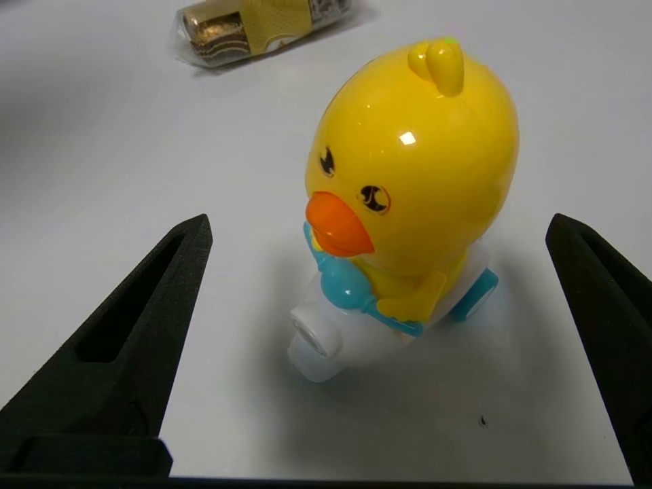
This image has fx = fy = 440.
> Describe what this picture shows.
A toy duck riding a small white vehicle sits on a white surface between two black gripper fingers, with a shiny wrapped item behind it.
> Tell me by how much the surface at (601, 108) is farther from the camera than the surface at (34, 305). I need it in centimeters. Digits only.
7
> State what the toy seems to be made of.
Glossy hard plastic.
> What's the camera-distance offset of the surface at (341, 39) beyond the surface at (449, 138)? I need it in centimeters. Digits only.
23
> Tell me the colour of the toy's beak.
The beak is orange.
